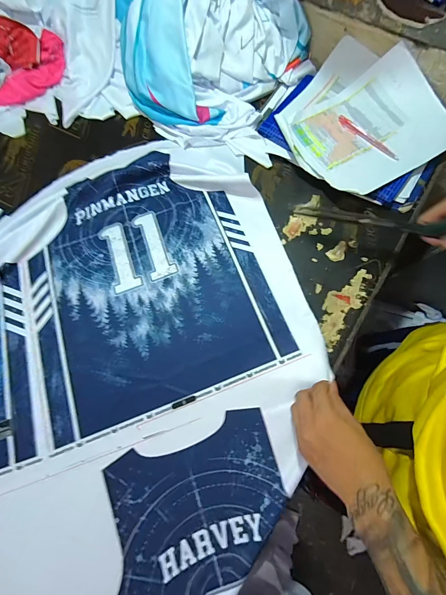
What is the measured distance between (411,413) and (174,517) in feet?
1.11

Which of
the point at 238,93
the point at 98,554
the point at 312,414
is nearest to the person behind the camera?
the point at 312,414

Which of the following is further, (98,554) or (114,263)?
(114,263)

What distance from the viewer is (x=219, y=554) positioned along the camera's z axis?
425mm

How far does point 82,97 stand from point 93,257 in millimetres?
381

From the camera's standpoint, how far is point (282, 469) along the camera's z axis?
445 mm

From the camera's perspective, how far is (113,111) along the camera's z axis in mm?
625

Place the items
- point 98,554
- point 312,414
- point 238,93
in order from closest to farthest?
point 312,414 < point 98,554 < point 238,93

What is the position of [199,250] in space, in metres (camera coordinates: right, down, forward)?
(-0.042, -0.088, 0.543)

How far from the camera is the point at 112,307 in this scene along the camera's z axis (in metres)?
0.52

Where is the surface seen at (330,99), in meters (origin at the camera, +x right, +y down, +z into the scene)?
(0.216, -0.403, 0.592)

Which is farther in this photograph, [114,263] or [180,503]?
[114,263]

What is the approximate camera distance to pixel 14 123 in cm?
62.7

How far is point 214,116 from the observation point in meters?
0.58

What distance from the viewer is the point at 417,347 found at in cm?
45.9

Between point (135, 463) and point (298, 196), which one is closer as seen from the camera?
point (135, 463)

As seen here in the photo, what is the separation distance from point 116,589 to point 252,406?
284mm

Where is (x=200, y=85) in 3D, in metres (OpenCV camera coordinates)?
(-0.045, -0.433, 0.591)

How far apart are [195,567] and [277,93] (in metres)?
0.82

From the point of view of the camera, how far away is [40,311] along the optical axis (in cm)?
52.2

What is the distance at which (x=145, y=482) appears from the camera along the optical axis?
17.77 inches

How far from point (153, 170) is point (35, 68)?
1.184ft

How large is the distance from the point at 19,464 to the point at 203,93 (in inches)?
28.11
